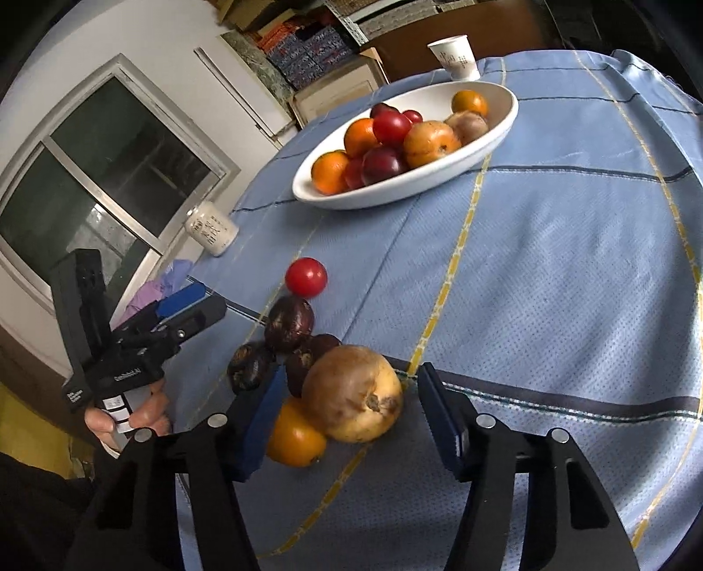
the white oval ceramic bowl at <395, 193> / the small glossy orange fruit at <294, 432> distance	16.4 centimetres
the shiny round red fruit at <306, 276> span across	3.1 centimetres
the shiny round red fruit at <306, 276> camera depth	19.2 centimetres
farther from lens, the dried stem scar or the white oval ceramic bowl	the white oval ceramic bowl
